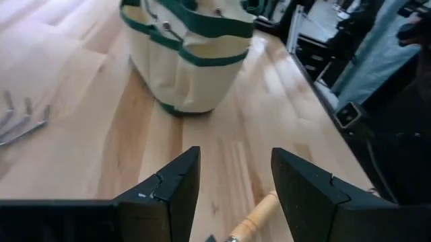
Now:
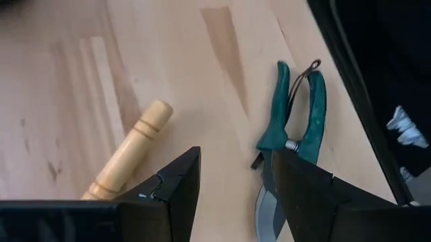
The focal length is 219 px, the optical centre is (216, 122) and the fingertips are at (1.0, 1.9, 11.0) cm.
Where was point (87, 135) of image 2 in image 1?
[233, 194]
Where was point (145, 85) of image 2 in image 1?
[265, 175]
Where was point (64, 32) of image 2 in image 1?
[223, 134]
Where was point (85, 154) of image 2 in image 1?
[231, 205]
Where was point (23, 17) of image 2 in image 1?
[207, 123]
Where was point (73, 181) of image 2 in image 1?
[224, 218]
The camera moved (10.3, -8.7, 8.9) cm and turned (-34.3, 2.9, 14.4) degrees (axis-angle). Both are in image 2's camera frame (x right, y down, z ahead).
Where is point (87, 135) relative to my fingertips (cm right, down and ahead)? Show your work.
Same point in image 1: (233, 194)
Lens distortion: small
With the camera's turn undone = (233, 194) rotated by (34.3, -2.9, -14.4) degrees = (222, 55)
Shift in x = 222 − 87 = 135 px
Pixels from centre = 222 − 216 = 6 px
Depth = (focal length × move right − pixels from centre × move ahead) / shift = (219 × 10.3 − 6 × 8.9) / 135 = (2255.7 − 53.4) / 135 = 2202.3 / 135 = 16.3 cm
Right of the camera = (x − centre x) × depth / focal length = (87 − 216) × 16.3 / 219 = -9.6 cm
Down from the camera = (y − centre y) × depth / focal length = (135 − 122) × 16.3 / 219 = 1.0 cm
From the fingertips = (right, down, depth) − fingertips = (-9.6, 1.0, 16.3) − (1.0, 1.9, 11.0) = (-10.6, -0.9, 5.3) cm
Would the fingertips close on that exact spot? no
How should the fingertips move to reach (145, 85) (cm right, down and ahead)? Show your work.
Same point in image 1: (265, 175)
Lens distortion: small
With the camera's turn undone = (265, 175) rotated by (34.3, -2.9, -14.4) degrees = (250, 27)
Shift in x = 250 − 145 = 105 px
Pixels from centre = 250 − 216 = 34 px
Depth = (focal length × move right − pixels from centre × move ahead) / shift = (219 × 10.3 − 34 × 8.9) / 105 = (2255.7 − 302.6) / 105 = 1953.1 / 105 = 18.6 cm
Right of the camera = (x − centre x) × depth / focal length = (145 − 216) × 18.6 / 219 = -6.0 cm
Down from the camera = (y − centre y) × depth / focal length = (85 − 122) × 18.6 / 219 = -3.1 cm
From the fingertips = (right, down, depth) − fingertips = (-6.0, -3.1, 18.6) − (1.0, 1.9, 11.0) = (-7.0, -5.0, 7.6) cm
Would the fingertips close on that exact spot? no
